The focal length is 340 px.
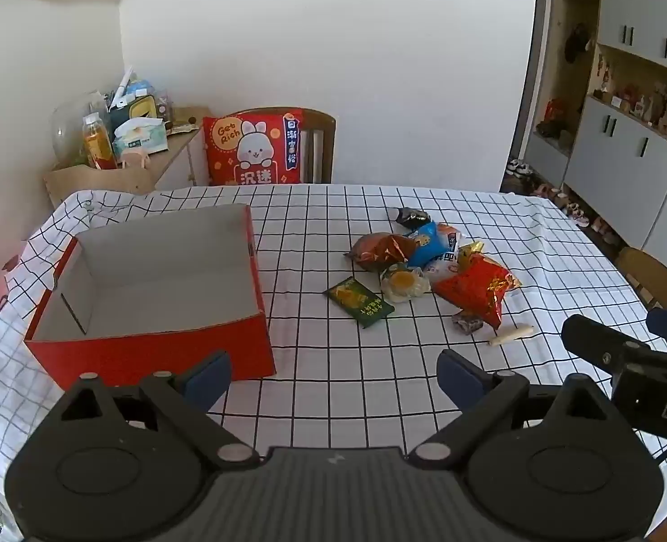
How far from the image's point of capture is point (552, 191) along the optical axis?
229.5 cm

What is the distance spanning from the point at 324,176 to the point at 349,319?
3.043 ft

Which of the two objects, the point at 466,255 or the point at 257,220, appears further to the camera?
the point at 257,220

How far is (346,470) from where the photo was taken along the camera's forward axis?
0.055 metres

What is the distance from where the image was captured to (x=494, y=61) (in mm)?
1041

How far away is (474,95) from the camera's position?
3.751 ft

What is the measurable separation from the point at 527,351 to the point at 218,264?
460 millimetres

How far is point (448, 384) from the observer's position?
0.123m

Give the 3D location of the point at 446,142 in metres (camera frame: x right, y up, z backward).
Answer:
(0.472, 0.536, -1.283)

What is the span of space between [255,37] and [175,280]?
0.971 metres

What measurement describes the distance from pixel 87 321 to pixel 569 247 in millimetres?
882

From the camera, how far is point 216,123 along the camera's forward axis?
1044 mm

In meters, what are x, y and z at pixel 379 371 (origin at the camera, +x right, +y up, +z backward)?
(0.053, -0.115, -0.374)

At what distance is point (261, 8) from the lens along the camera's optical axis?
2.918 feet

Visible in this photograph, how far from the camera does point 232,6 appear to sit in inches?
34.23

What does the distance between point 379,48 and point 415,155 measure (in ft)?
1.550

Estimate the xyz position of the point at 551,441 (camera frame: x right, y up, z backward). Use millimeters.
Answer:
(47, -36, -54)

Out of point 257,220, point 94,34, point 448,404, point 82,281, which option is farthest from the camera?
point 94,34

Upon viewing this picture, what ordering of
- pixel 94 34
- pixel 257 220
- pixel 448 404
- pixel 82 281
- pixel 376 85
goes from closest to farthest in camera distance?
1. pixel 448 404
2. pixel 82 281
3. pixel 257 220
4. pixel 94 34
5. pixel 376 85

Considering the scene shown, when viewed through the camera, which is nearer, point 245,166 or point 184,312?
point 184,312

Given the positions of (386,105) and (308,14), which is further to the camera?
(386,105)

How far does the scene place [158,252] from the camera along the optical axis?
447 millimetres

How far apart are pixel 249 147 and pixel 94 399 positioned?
44.62 inches
